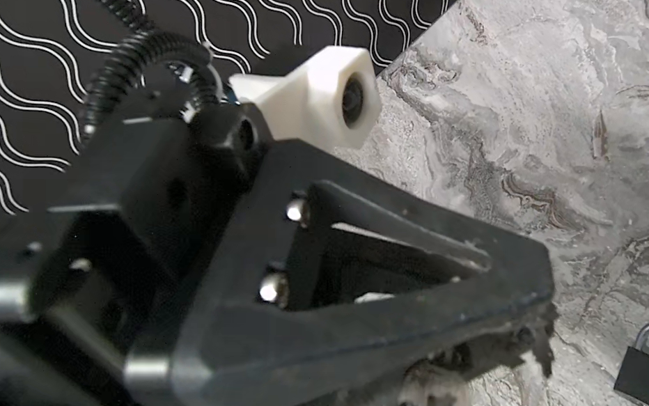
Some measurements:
The camera depth at the spot at (631, 294) is 11.6 inches.
The camera depth at the spot at (158, 10) is 20.3 inches.
The camera depth at the spot at (456, 15) is 22.3 inches.
The camera depth at the spot at (276, 353) is 4.1 inches.
The camera depth at the spot at (22, 281) is 3.9 inches.
